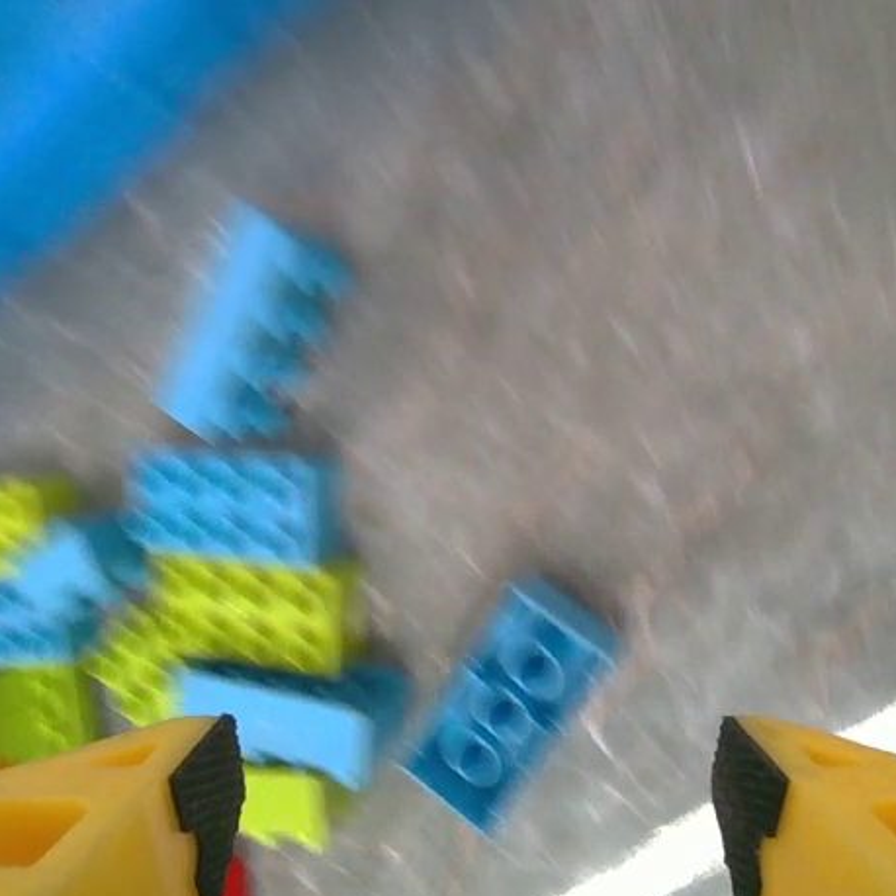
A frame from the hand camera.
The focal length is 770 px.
**Question:** Which of the image's two halves, right or left, should you print if you want the long blue brick at (263, 507) in the print?
**Answer:** Left.

**Question:** If a tool sweeps the long blue brick at (263, 507) rightward in the camera image, does the long blue brick at (263, 507) get closer to the light blue brick at (540, 654)?
**Answer:** Yes.

